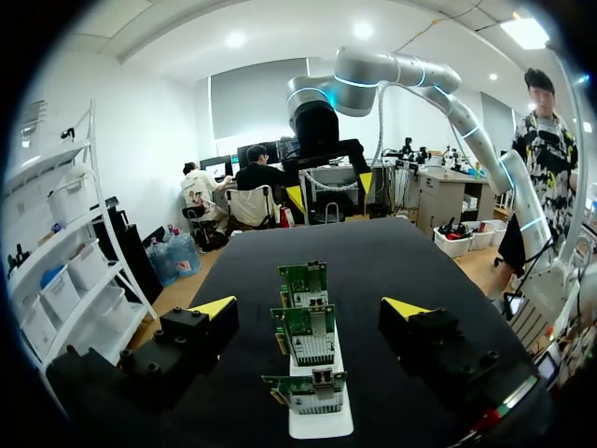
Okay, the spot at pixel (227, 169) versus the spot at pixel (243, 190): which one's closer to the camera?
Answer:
spot at pixel (243, 190)
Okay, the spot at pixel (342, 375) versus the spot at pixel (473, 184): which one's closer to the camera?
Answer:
spot at pixel (342, 375)
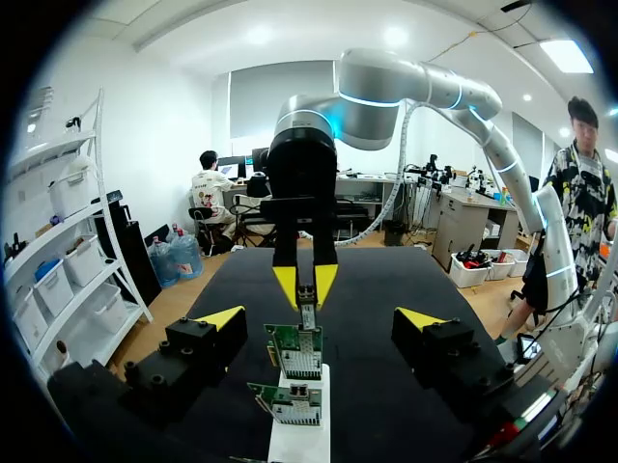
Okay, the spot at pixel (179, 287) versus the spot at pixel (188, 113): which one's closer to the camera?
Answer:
spot at pixel (179, 287)
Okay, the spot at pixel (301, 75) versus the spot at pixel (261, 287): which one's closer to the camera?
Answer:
spot at pixel (261, 287)
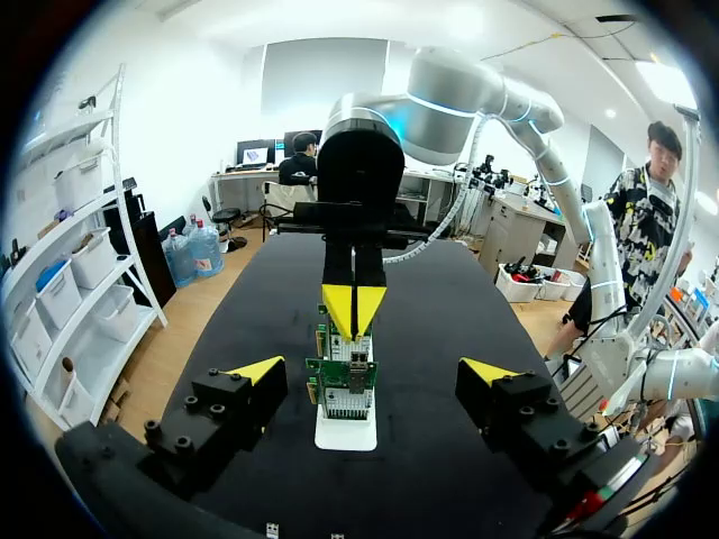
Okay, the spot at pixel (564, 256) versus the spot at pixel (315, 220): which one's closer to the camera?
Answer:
spot at pixel (315, 220)
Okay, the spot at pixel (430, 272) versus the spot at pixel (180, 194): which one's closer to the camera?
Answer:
spot at pixel (430, 272)
